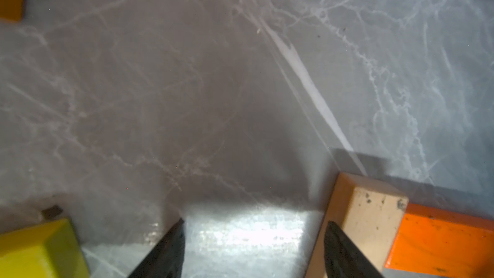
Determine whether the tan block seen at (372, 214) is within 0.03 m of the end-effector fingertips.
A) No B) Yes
A)
